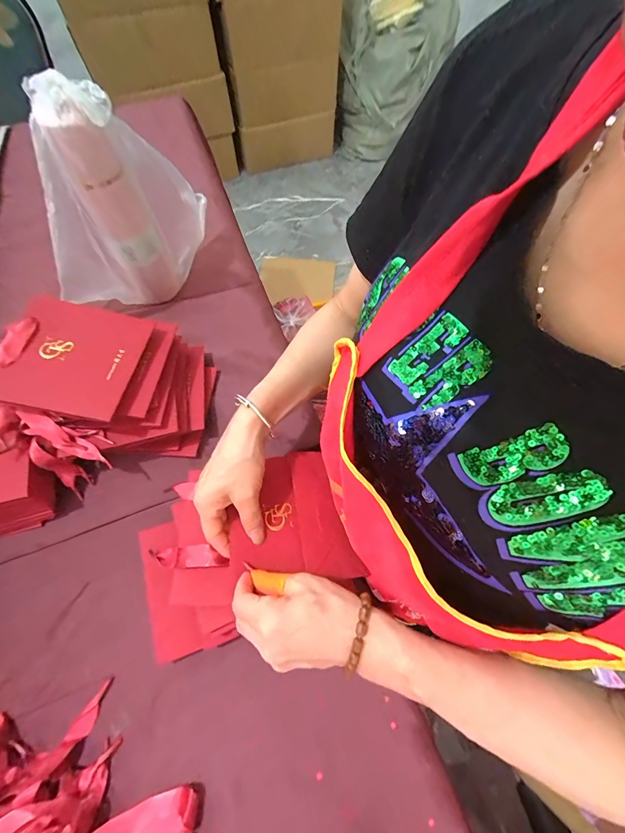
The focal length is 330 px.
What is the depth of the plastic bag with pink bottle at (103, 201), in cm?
44.0
